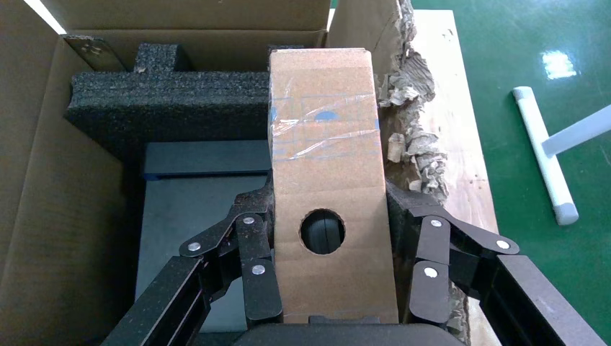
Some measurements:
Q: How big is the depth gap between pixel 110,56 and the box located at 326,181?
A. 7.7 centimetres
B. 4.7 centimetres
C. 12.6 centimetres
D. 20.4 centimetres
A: D
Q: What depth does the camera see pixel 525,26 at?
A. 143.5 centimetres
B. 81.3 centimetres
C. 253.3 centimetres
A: A
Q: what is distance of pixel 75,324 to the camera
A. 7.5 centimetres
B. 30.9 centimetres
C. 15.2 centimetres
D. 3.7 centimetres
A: B
